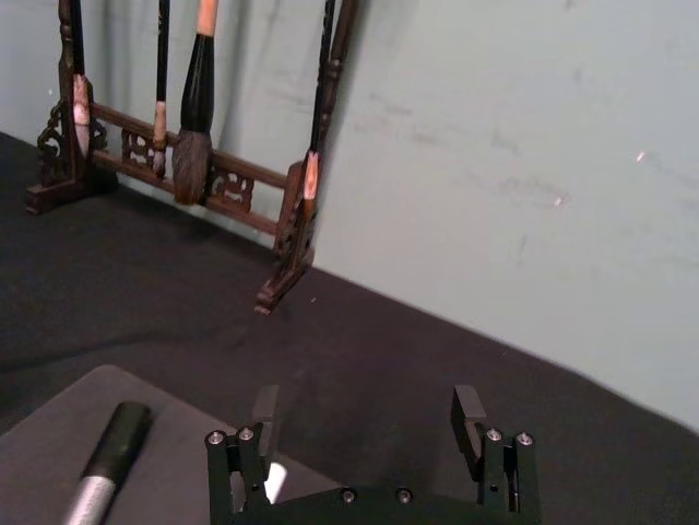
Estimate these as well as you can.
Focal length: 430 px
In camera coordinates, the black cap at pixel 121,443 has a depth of 0.228 metres.
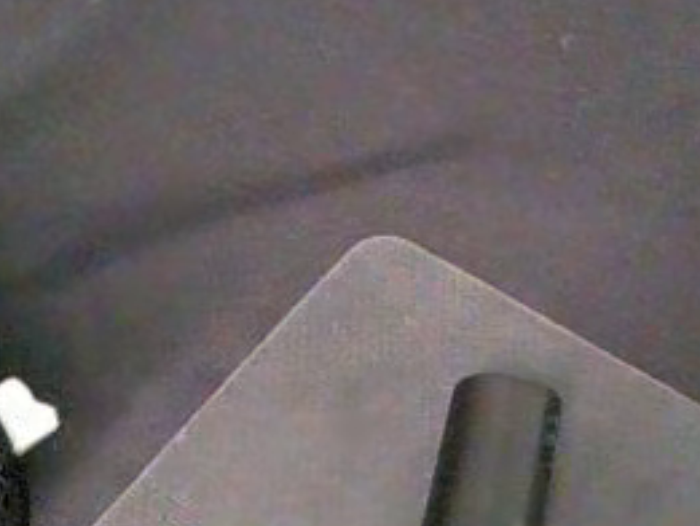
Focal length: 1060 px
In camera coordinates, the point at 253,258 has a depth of 0.236 metres.
